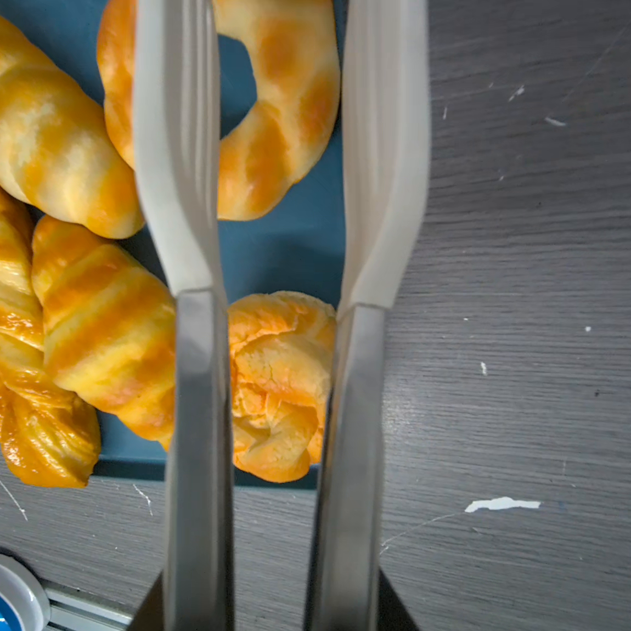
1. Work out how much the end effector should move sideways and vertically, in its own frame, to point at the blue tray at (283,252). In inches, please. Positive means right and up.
[0.3, 1.5]
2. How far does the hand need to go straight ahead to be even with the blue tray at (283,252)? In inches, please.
4.7
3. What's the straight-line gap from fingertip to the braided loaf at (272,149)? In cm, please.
13.1
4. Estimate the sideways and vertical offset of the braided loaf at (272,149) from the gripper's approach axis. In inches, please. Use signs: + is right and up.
[0.1, 3.2]
